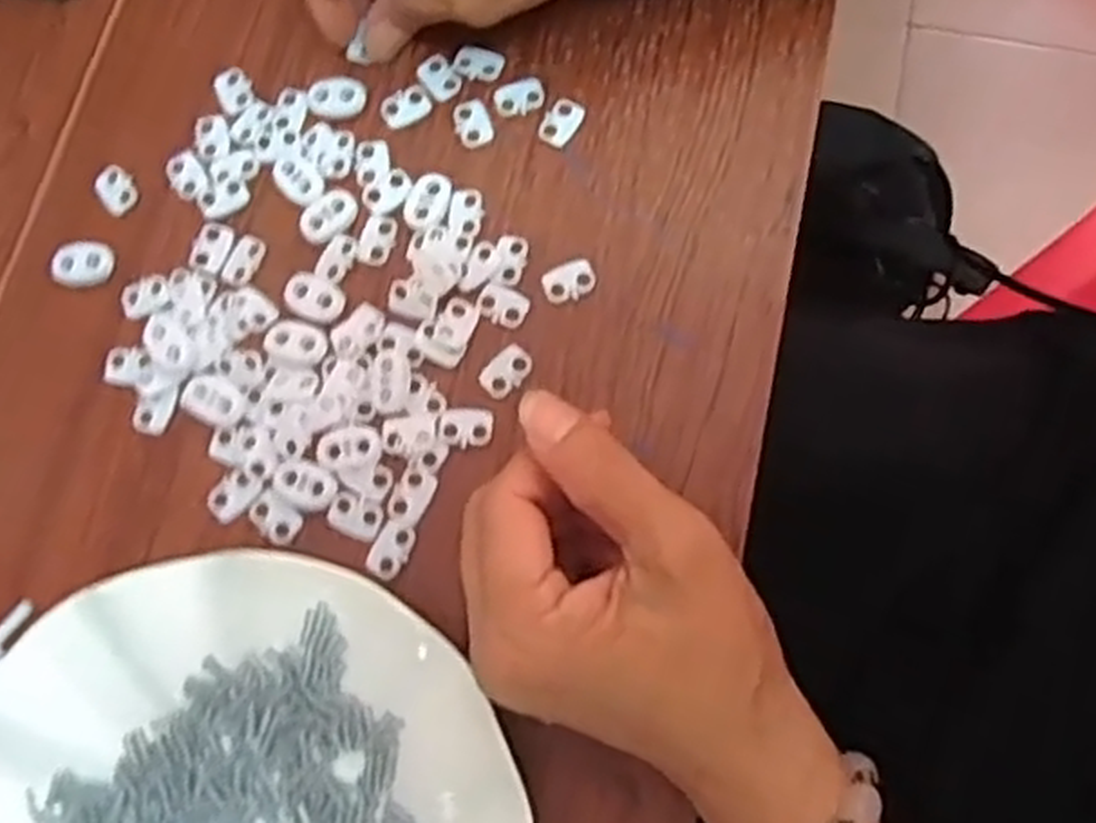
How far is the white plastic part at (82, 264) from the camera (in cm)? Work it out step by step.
Edge pixels: (50, 264), (115, 264)
Physical span ≈ 2.5 cm
Span in pixels = 115 − 50 = 65 px
Focal length ≈ 1010 px
Distance from the camera = focal length × physical span ÷ span in pixels = 1010 × 2.5 ÷ 65 = 38.8 cm
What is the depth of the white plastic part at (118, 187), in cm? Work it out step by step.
Edge pixels: (100, 172), (131, 210)
Physical span ≈ 1.9 cm
Span in pixels = √((131 − 100)² + (210 − 172)²) = 49 px
Distance from the camera = focal length × physical span ÷ span in pixels = 1010 × 1.9 ÷ 49 = 39.2 cm
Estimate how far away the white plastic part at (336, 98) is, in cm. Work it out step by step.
Edge pixels: (307, 98), (367, 98)
Physical span ≈ 2.3 cm
Span in pixels = 367 − 307 = 60 px
Distance from the camera = focal length × physical span ÷ span in pixels = 1010 × 2.3 ÷ 60 = 38.7 cm
